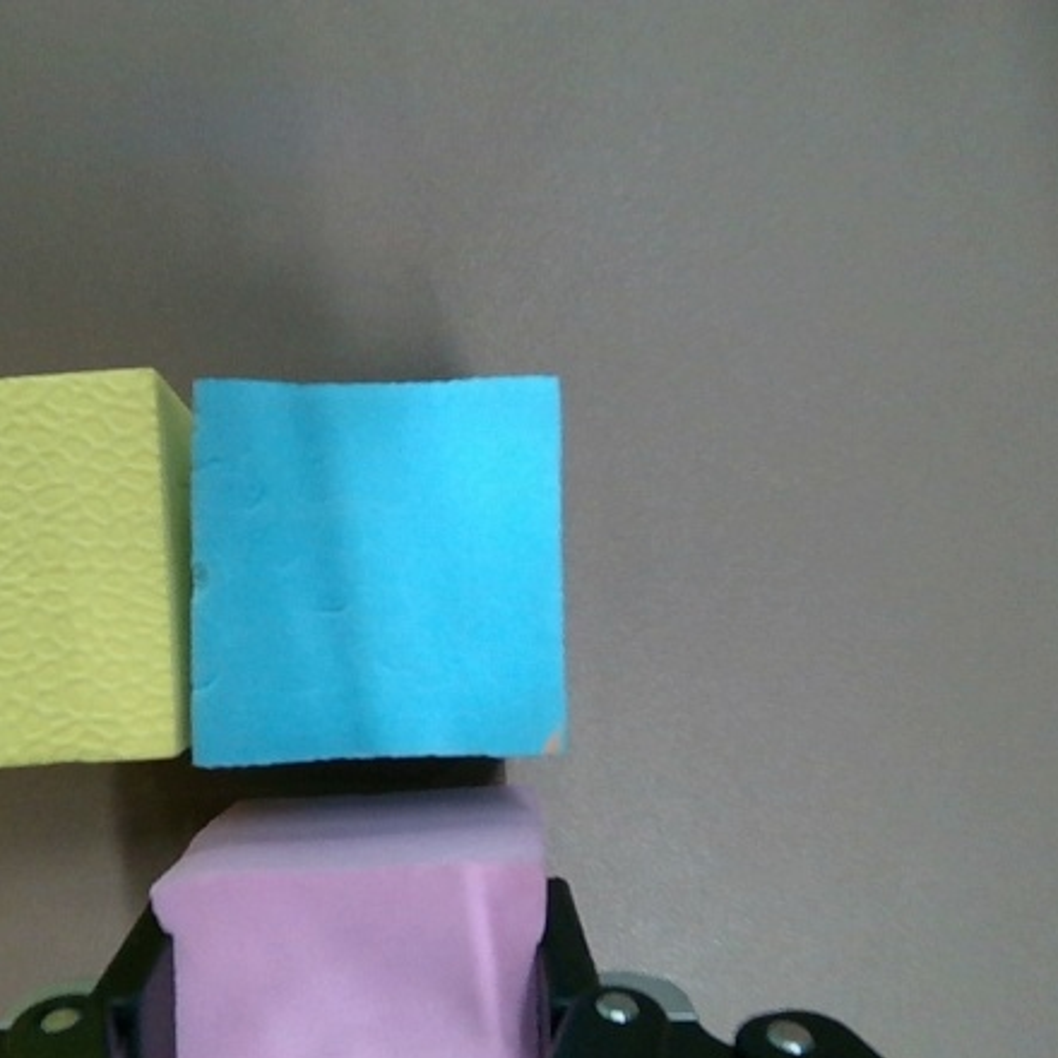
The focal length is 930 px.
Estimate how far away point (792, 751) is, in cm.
20.8
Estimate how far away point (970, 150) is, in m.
0.22
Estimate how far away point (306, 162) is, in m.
0.21
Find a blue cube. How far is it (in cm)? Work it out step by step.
Pixel: (376, 522)
Edges: (377, 386), (380, 757)
Apparent size = √((380 − 377)² + (757 − 386)²) = 371 px
True size ≈ 5.8 cm
Distance = focal length × true size / apparent size = 930 × 5.8 / 371 = 14.5 cm
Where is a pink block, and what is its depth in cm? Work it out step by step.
Pixel: (359, 936)
Edges: (176, 970), (532, 970)
Apparent size = 532 − 176 = 356 px
True size ≈ 5.1 cm
Distance = focal length × true size / apparent size = 930 × 5.1 / 356 = 13.3 cm
